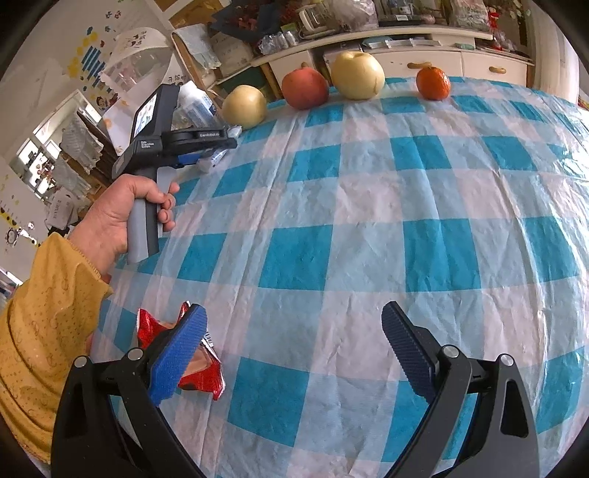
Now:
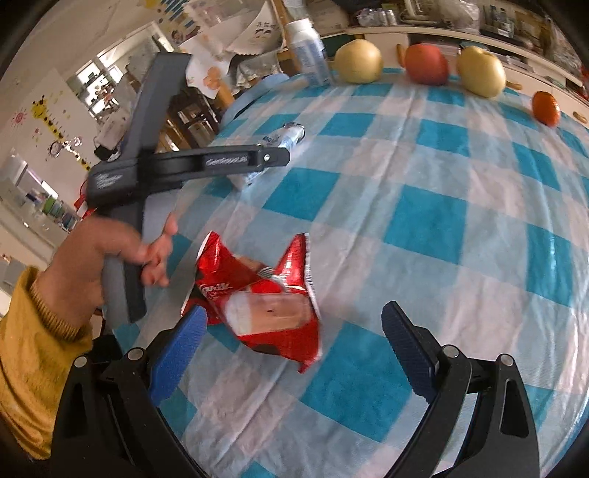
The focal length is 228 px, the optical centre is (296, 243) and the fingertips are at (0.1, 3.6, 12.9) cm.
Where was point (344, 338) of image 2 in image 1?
[243, 369]
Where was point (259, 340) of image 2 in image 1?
[184, 381]
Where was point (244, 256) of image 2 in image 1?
[167, 322]
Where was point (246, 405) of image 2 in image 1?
[197, 432]
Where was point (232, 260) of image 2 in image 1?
[160, 327]
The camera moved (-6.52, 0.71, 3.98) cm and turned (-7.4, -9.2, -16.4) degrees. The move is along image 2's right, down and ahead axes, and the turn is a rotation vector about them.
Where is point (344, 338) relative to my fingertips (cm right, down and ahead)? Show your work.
In image 1: (243, 369)
Lens distortion: too large to triangulate
Depth by eye: about 12.2 cm
Right of the camera: about 2.8 cm
Down from the camera: about 5.5 cm
Offset = (right, down, depth) - fingertips = (2.8, 5.5, 12.2) - (0.1, 3.6, 12.9) = (2.7, 1.9, -0.7) cm
Between the fingers? maybe
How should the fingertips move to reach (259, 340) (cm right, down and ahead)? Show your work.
In image 1: (184, 381)
Lens distortion: too large to triangulate
Depth by eye: about 11.9 cm
Right of the camera: about -2.1 cm
Down from the camera: about 5.5 cm
Offset = (right, down, depth) - fingertips = (-2.1, 5.5, 11.9) - (0.1, 3.6, 12.9) = (-2.2, 1.9, -1.0) cm
Between the fingers? maybe
